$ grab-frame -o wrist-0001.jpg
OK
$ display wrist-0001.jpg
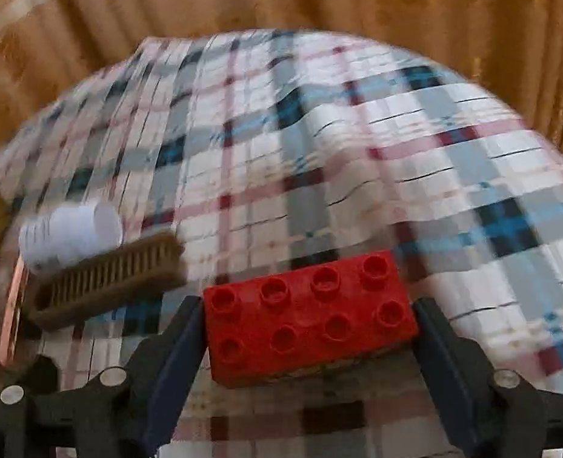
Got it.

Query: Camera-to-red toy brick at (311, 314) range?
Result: 4.2 inches.
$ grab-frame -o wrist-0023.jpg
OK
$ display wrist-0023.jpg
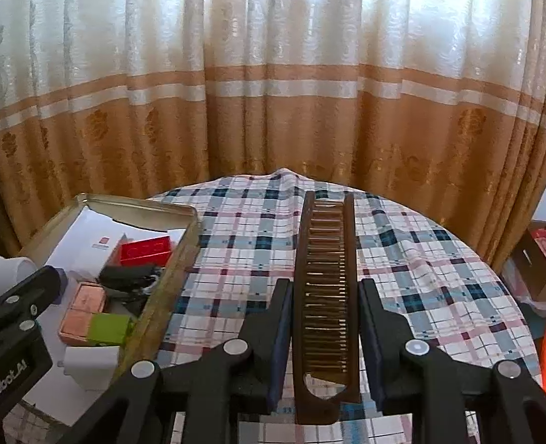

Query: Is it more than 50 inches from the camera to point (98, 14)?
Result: No.
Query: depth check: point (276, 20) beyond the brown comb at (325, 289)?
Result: Yes.
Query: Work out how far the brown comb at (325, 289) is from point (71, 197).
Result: 36.1 inches.
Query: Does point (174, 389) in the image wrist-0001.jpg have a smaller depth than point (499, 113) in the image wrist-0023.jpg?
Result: Yes.
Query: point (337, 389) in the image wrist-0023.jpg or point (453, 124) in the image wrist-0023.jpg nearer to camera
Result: Point (337, 389) in the image wrist-0023.jpg.
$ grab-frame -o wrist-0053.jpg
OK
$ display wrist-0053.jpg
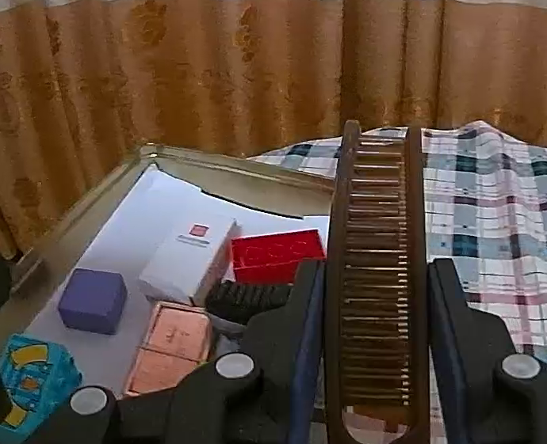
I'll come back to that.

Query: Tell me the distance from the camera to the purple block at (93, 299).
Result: 11.9 inches.
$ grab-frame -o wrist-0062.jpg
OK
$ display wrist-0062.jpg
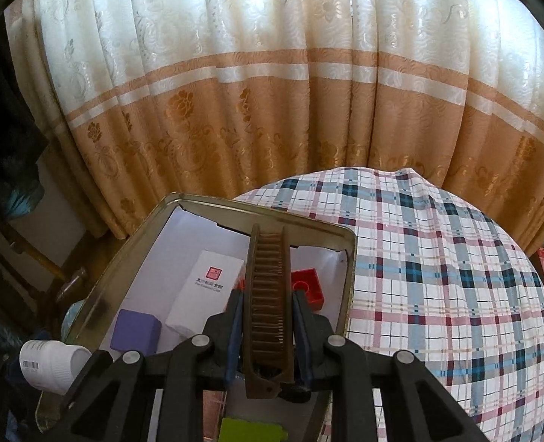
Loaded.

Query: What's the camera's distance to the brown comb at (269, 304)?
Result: 4.2 inches.
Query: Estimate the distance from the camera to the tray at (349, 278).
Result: 6.6 inches.
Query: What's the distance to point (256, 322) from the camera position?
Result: 4.0 inches.
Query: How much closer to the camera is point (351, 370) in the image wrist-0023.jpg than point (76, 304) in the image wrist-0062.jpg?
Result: 18.5 inches.
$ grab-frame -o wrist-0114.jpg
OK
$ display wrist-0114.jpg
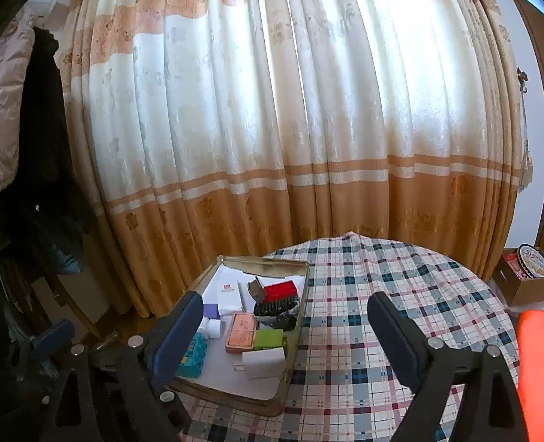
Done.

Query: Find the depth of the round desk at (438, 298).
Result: 12.3 inches.
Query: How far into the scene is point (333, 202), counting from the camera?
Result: 27.3 inches.
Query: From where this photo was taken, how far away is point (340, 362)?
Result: 10.3 inches.
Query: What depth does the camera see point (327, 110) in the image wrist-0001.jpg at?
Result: 7.4 inches.
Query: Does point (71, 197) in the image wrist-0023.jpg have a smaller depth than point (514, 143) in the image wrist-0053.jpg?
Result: No.
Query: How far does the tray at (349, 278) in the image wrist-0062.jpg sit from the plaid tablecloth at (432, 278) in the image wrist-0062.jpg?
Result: 4.6 inches.
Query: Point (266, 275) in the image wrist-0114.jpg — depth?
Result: 18.2 inches.
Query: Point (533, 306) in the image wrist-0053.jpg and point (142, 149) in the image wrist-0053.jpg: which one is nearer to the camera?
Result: Point (533, 306) in the image wrist-0053.jpg.
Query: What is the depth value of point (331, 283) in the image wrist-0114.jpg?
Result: 16.9 inches.
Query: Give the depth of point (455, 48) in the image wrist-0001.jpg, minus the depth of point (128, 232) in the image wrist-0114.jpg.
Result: -14.9 inches.
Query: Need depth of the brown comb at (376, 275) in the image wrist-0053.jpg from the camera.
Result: 4.3 inches.
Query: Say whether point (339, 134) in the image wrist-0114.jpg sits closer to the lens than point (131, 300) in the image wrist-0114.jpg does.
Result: Yes.
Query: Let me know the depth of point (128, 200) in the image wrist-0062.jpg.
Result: 31.3 inches.
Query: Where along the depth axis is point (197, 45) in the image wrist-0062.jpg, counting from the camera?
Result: 16.6 inches.
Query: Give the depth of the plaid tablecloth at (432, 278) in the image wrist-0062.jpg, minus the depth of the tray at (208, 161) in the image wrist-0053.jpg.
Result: -7.7 inches.
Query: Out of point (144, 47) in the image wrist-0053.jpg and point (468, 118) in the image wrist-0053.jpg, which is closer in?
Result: Point (468, 118) in the image wrist-0053.jpg.
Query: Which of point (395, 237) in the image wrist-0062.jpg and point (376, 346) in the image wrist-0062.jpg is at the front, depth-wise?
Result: Point (376, 346) in the image wrist-0062.jpg.
